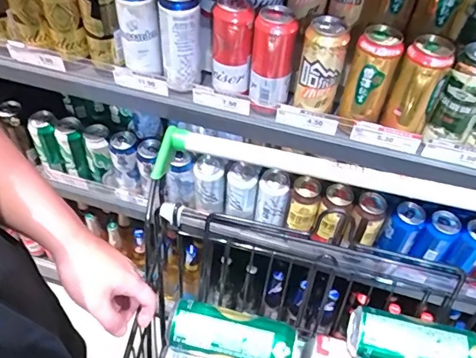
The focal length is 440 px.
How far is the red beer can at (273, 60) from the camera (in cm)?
71.0
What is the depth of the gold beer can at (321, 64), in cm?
69.0
